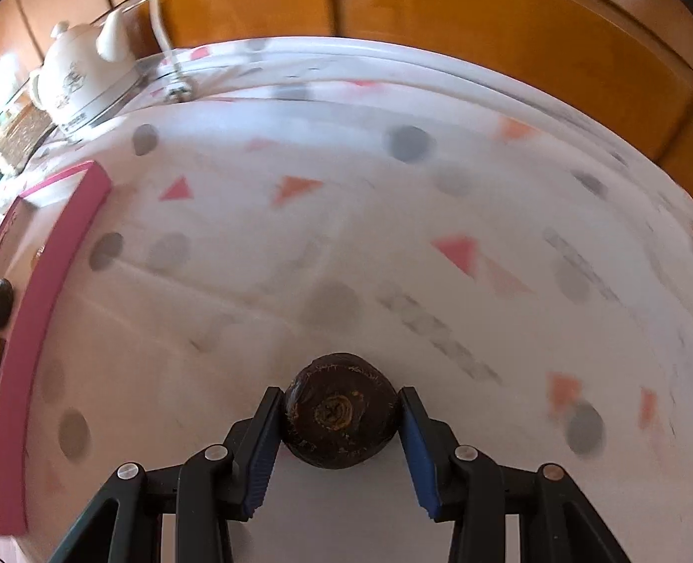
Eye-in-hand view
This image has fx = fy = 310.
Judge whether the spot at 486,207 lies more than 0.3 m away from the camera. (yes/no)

No

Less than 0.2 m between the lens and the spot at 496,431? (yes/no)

Yes

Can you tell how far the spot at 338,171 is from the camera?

~0.183 m

